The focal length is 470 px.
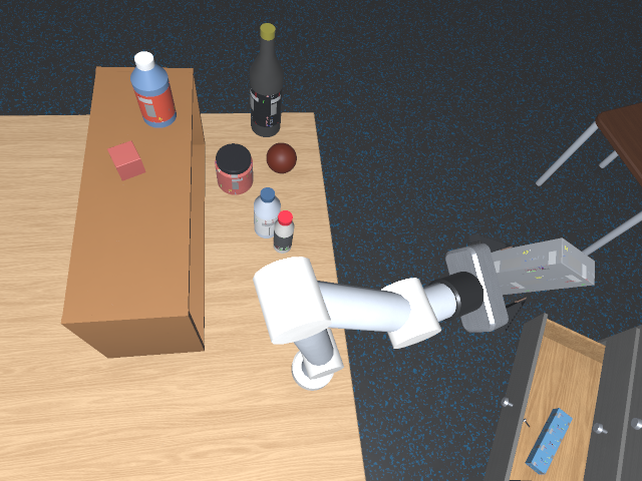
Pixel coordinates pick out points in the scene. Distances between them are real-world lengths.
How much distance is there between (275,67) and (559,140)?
1836mm

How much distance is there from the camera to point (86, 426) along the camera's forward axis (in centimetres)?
86.1

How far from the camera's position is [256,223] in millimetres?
1031

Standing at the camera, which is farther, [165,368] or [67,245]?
[67,245]

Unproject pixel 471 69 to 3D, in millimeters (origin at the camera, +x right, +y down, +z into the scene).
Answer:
(799, -905, 2470)

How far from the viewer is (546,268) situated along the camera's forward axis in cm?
69.4

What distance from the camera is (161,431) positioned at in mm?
872

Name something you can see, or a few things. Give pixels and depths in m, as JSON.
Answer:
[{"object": "box", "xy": [543, 267], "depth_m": 0.693}, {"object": "bottle", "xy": [266, 212], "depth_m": 0.973}, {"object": "jar", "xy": [234, 168], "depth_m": 1.028}]

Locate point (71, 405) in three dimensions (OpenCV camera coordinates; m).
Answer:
(-0.466, 0.309, 0.873)

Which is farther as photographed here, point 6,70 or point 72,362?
point 6,70

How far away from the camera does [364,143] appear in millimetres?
2167

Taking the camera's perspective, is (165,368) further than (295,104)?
No

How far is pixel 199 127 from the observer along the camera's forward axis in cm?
109.4

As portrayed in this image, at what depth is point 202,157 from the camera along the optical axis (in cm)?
113.4

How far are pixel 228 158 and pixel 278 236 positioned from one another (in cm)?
21.4

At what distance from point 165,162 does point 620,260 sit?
2.021 meters

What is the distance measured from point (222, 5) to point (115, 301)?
2.194 meters

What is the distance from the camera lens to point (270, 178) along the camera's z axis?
1.144 metres
